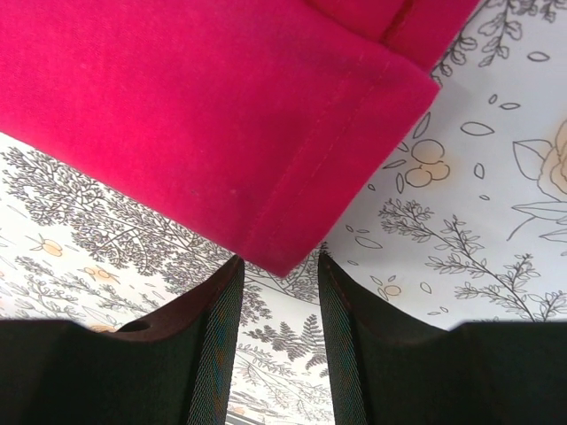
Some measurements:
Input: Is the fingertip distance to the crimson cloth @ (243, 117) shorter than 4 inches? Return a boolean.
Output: True
